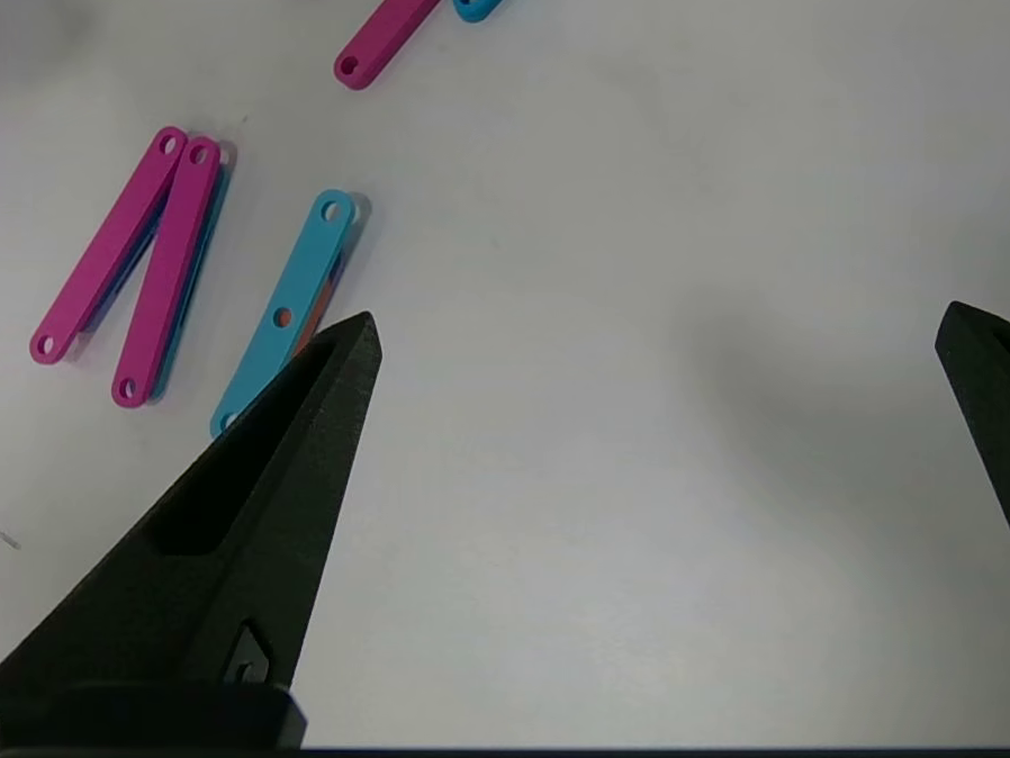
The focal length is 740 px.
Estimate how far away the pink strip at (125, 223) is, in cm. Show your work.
Physical size ~ 12.8 cm
Endpoints: (40, 362), (182, 131)
Size in the image = sqrt((182 - 40)**2 + (362 - 131)**2) = 271 px
Distance = focal length * physical size / size in the image = 740 * 12.8 / 271 = 35.0 cm
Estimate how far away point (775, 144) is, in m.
0.279
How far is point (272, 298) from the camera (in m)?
0.314
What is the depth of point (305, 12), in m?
0.351
